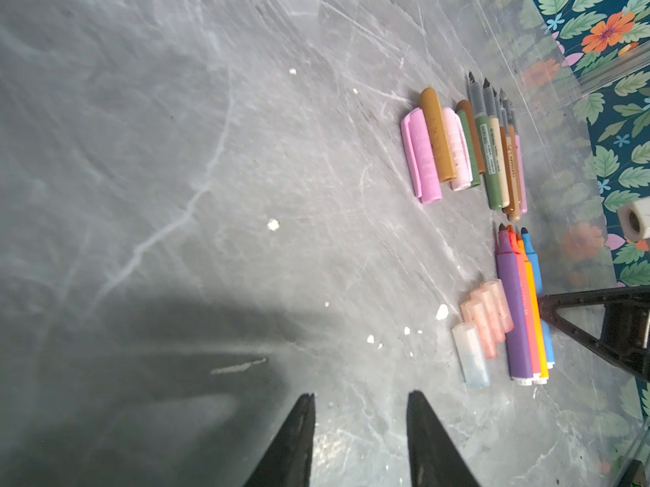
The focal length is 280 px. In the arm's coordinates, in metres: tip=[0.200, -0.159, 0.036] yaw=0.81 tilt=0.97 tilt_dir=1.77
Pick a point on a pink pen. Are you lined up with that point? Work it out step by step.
Pink pen: at (413, 124)
Where the gripper would land if it went straight down: (315, 397)
Gap right in the image ≈ 0.056 m
Gap up in the image ≈ 0.146 m
Image right, in the arm's axes = (cos(yaw), sin(yaw)) = (cos(0.81), sin(0.81)) = (0.689, 0.724)
Image up, in the arm's axes = (-sin(yaw), cos(yaw)) = (-0.724, 0.689)
Move = gap right × image right + gap up × image up = 0.056 × (0.689, 0.724) + 0.146 × (-0.724, 0.689) = (-0.067, 0.141) m
Target = tip + move = (0.200, -0.159) + (-0.067, 0.141) = (0.133, -0.018) m
Distance to move = √((-0.067)² + 0.141²) = 0.156 m
Lined up (within 0.02 m)? 0.156 ≥ 0.02, so no
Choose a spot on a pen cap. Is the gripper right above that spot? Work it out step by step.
Pen cap: at (466, 332)
Where the gripper would land if it went straight down: (315, 397)
Gap right in the image ≈ 0.103 m
Gap up in the image ≈ 0.024 m
Image right, in the arm's axes = (cos(yaw), sin(yaw)) = (cos(0.81), sin(0.81)) = (0.689, 0.724)
Image up, in the arm's axes = (-sin(yaw), cos(yaw)) = (-0.724, 0.689)
Move = gap right × image right + gap up × image up = 0.103 × (0.689, 0.724) + 0.024 × (-0.724, 0.689) = (0.054, 0.091) m
Target = tip + move = (0.200, -0.159) + (0.054, 0.091) = (0.254, -0.068) m
Distance to move = √(0.054² + 0.091²) = 0.106 m
Lined up (within 0.02 m)? 0.106 ≥ 0.02, so no
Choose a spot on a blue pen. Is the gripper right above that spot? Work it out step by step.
Blue pen: at (524, 231)
Where the gripper would land if it went straight down: (315, 397)
Gap right in the image ≈ 0.217 m
Gap up in the image ≈ 0.113 m
Image right, in the arm's axes = (cos(yaw), sin(yaw)) = (cos(0.81), sin(0.81)) = (0.689, 0.724)
Image up, in the arm's axes = (-sin(yaw), cos(yaw)) = (-0.724, 0.689)
Move = gap right × image right + gap up × image up = 0.217 × (0.689, 0.724) + 0.113 × (-0.724, 0.689) = (0.068, 0.235) m
Target = tip + move = (0.200, -0.159) + (0.068, 0.235) = (0.268, 0.076) m
Distance to move = √(0.068² + 0.235²) = 0.245 m
Lined up (within 0.02 m)? 0.245 ≥ 0.02, so no
